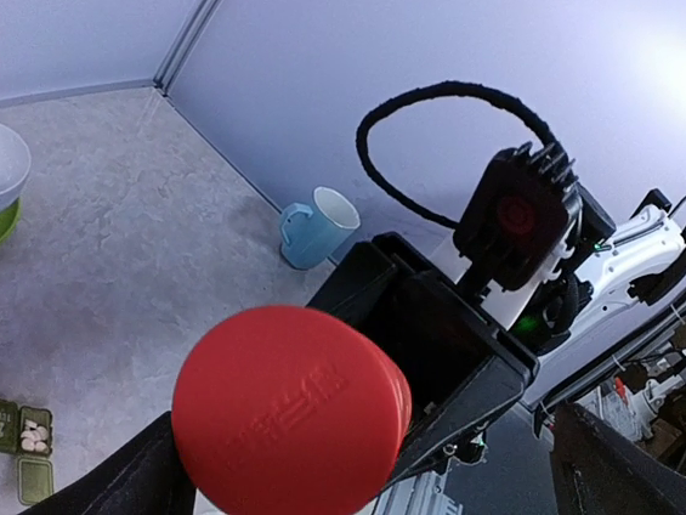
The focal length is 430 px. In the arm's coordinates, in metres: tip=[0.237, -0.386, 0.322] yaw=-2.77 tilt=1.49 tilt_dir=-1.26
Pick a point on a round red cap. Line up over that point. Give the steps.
Round red cap: at (290, 409)
Going straight down, the gripper lands: below the picture
Offset right in the picture: about -0.024 m
Offset up in the picture: about -0.004 m
Picture right, in the arm's axes = (cos(yaw), sin(yaw)) = (cos(-2.77), sin(-2.77)) = (-0.932, -0.363)
Picture up, in the arm's axes = (-sin(yaw), cos(yaw)) = (0.363, -0.932)
Move = offset right * picture right + offset up * picture up = -0.024 * (-0.932, -0.363) + (-0.004) * (0.363, -0.932) = (0.021, 0.012) m
New position = tip + move = (0.237, -0.386) + (0.021, 0.012) = (0.258, -0.374) m
Length of the move = sqrt(0.021^2 + 0.012^2) = 0.024 m
Lined up already (within 0.02 m)? 0.024 >= 0.02, so no
